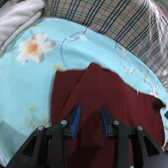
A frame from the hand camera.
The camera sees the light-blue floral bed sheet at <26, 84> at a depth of 121 millimeters.
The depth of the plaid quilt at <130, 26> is 236 millimeters.
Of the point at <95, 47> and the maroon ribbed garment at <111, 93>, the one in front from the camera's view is the maroon ribbed garment at <111, 93>.
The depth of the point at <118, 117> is 135 millimeters.
